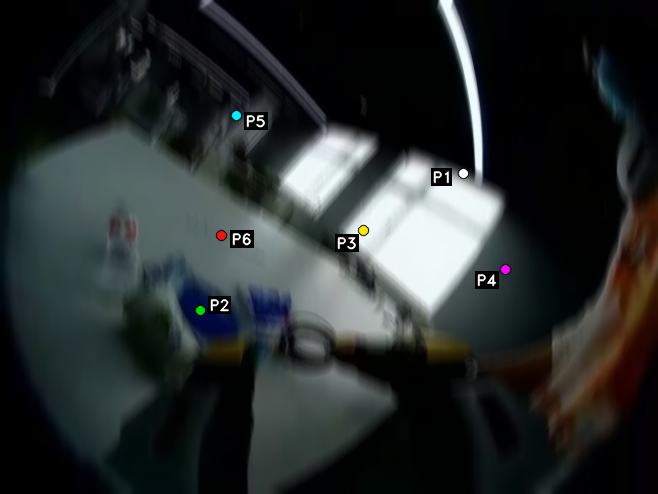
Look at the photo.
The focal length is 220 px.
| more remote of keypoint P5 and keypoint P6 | keypoint P5 |
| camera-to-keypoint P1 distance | 2.62 m |
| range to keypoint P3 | 3.15 m |
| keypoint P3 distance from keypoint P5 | 4.49 m |
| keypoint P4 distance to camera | 1.87 m |
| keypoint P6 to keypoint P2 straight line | 0.35 m |
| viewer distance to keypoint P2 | 0.26 m |
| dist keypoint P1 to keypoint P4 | 1.50 m |
